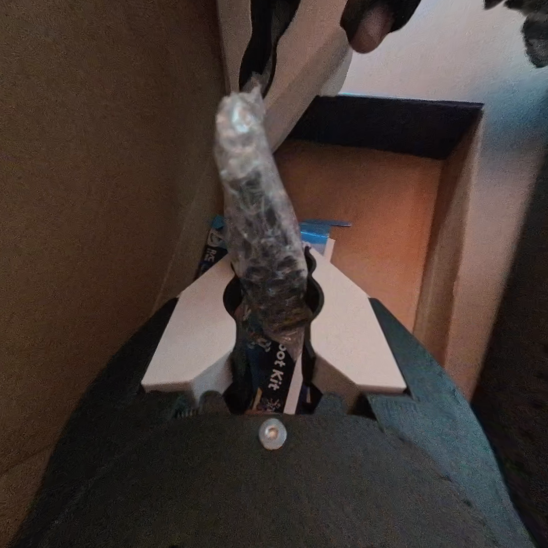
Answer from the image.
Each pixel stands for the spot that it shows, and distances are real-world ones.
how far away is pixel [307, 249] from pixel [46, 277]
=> Roughly 138 mm.
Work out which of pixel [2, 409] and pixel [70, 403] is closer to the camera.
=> Pixel [2, 409] is closer to the camera.
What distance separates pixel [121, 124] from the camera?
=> Roughly 137 mm.
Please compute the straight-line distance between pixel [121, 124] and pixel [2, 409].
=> Estimated: 162 mm.
